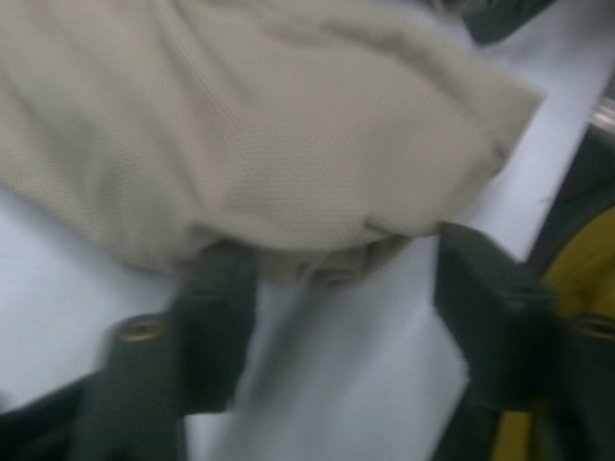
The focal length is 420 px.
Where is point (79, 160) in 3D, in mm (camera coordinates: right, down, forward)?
(-58, -18, 106)

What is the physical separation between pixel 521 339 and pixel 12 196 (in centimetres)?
14.3

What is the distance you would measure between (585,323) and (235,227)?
67 millimetres

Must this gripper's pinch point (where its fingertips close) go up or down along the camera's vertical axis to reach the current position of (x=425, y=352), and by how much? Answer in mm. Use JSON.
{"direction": "down", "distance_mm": 29}

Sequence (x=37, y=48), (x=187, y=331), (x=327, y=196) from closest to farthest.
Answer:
(x=187, y=331), (x=327, y=196), (x=37, y=48)

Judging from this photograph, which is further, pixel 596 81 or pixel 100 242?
pixel 596 81

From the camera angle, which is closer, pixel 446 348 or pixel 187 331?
pixel 187 331

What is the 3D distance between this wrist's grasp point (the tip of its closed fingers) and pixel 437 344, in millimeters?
43

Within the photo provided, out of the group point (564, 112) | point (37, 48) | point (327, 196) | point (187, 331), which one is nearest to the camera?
point (187, 331)

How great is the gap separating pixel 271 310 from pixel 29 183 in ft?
0.238

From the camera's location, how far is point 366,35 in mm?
134

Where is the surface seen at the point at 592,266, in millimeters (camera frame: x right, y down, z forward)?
(139, 17, 202)

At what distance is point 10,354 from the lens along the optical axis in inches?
4.49

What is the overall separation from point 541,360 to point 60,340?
119 millimetres

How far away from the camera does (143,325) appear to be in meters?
0.067

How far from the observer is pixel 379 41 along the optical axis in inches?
5.29

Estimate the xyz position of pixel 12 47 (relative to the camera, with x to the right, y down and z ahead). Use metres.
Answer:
(-0.086, -0.054, 0.120)

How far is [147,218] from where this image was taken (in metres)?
0.098

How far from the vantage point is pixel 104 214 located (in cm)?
10.3

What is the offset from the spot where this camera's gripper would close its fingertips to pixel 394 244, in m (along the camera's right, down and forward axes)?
(0.014, -0.004, -0.003)

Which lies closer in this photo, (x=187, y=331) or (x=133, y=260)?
(x=187, y=331)

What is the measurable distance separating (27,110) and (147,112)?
0.142ft

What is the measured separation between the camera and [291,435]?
112 millimetres

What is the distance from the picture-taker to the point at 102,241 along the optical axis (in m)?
0.103

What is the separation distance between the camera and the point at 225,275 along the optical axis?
0.259 ft

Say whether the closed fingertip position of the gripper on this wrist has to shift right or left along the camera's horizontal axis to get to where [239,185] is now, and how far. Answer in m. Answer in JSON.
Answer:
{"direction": "left", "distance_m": 0.024}
